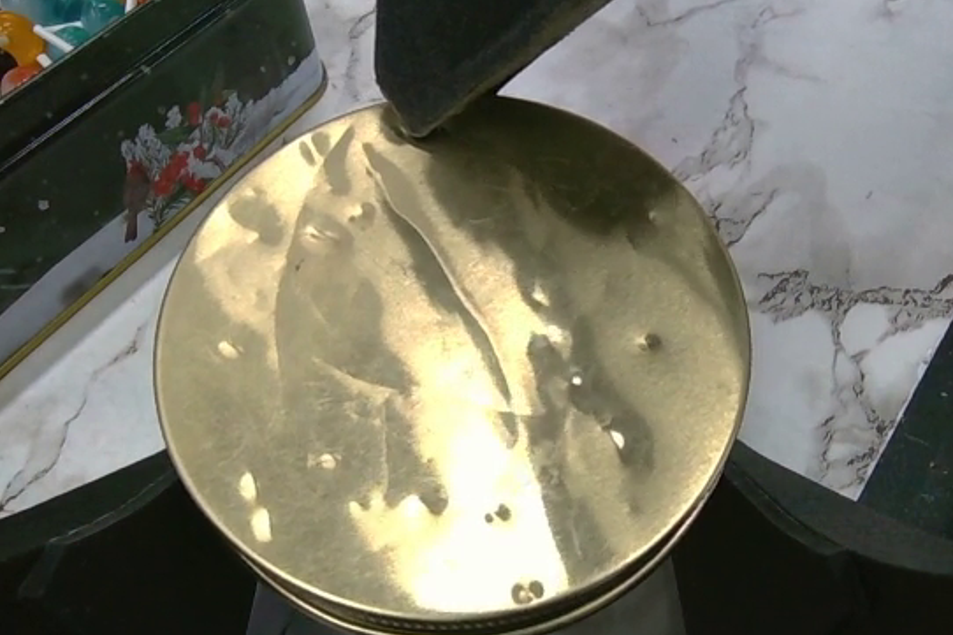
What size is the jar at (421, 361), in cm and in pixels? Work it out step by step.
Physical size ≈ 7.9 cm
Edges: (155, 372), (743, 348)
Size in the image = √((743 - 155)² + (372 - 348)²) = 588 px
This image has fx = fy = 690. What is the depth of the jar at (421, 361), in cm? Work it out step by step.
Depth = focal length × physical size / size in the image = 690 × 7.9 / 588 = 9.3 cm
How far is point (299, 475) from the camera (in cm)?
8.4
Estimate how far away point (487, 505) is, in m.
0.08
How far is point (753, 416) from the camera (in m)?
0.16
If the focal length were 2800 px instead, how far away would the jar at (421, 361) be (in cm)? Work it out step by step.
Depth = focal length × physical size / size in the image = 2800 × 7.9 / 588 = 37.6 cm
